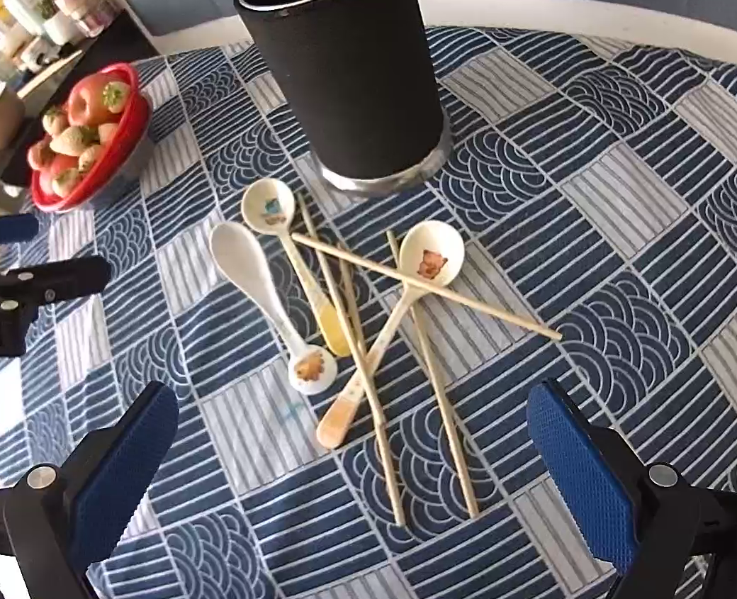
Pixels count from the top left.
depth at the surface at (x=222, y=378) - 28.9 cm.
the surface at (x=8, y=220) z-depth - 19.9 cm.
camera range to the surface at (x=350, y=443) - 25.2 cm.
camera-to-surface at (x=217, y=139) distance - 39.2 cm.
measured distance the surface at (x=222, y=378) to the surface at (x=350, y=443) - 10.2 cm.
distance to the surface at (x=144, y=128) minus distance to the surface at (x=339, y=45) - 15.8 cm.
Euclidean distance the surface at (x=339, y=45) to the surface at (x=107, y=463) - 21.6 cm.
